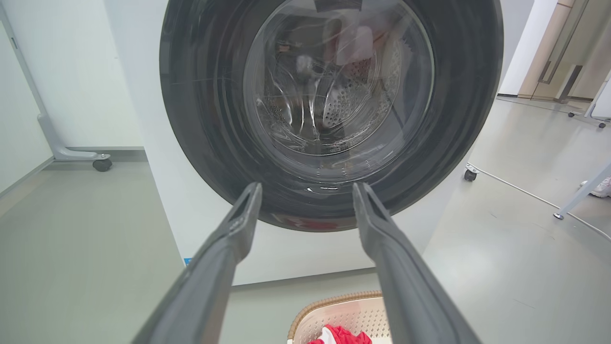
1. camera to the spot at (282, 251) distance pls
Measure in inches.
20.8 in
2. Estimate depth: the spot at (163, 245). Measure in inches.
26.8 in
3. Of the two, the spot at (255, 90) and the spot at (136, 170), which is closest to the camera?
The spot at (255, 90)
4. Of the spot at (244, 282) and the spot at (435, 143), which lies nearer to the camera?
The spot at (435, 143)
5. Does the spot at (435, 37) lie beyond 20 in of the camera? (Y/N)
N
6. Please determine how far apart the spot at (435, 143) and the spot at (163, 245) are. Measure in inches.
29.7 in
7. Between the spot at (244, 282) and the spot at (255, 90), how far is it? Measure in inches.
17.8 in
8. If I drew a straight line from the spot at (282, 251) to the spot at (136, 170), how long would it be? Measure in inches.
34.0 in
